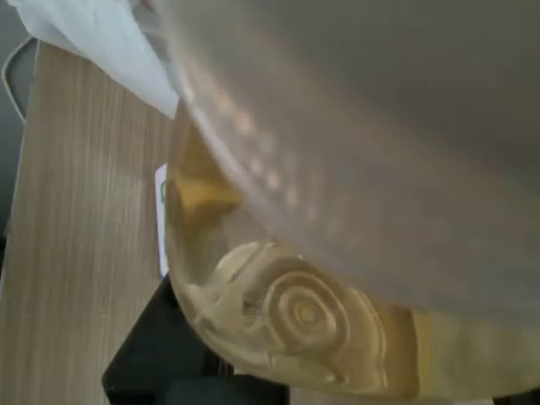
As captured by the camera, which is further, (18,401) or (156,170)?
(156,170)

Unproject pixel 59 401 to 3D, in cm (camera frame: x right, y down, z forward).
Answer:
(-14.0, 13.4, 27.9)

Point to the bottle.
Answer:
(408, 232)

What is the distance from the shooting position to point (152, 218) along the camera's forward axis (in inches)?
13.60

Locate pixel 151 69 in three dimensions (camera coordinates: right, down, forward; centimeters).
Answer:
(-8.8, -10.0, 30.7)

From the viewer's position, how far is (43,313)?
288 mm

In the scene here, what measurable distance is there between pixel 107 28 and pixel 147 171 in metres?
0.115

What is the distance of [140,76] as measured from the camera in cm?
31.1

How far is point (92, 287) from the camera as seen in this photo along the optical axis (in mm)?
307

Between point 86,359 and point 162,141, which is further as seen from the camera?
point 162,141

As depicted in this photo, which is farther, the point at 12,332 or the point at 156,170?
the point at 156,170

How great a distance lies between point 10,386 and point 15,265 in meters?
0.077

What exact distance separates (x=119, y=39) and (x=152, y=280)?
0.610 ft

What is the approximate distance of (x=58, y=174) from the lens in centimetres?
31.9

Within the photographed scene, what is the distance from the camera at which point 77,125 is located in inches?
13.31

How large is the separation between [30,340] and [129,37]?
0.222 meters

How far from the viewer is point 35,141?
31.9cm

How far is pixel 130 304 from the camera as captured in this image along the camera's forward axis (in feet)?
1.040
